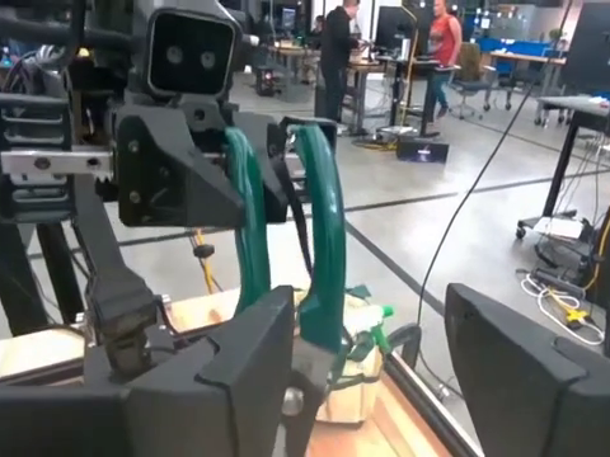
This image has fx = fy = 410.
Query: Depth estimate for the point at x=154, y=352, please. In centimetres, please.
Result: 62 centimetres.
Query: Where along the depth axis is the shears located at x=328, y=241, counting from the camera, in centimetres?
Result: 16 centimetres.
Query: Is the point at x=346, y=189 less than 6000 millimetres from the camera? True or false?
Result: True.
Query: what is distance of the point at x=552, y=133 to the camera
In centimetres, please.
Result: 576 centimetres.
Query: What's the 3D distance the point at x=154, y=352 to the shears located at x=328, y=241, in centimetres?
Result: 54 centimetres.
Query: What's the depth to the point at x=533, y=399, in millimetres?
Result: 65 millimetres.
